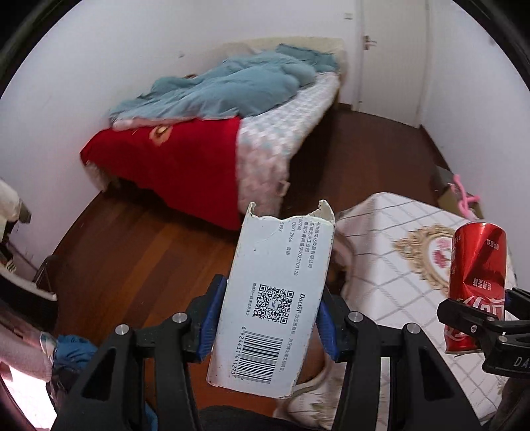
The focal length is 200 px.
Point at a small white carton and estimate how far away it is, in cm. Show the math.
Location: (277, 280)
Edge pixels: (227, 283), (319, 304)
Apparent size = sqrt((319 - 227)^2 + (304 - 283)^2) = 94 px
Real size: about 4.4 cm
Distance = focal length * real size / apparent size = 200 * 4.4 / 94 = 9.4 cm
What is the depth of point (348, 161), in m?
1.291
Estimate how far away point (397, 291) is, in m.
0.296
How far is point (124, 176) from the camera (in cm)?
98.0
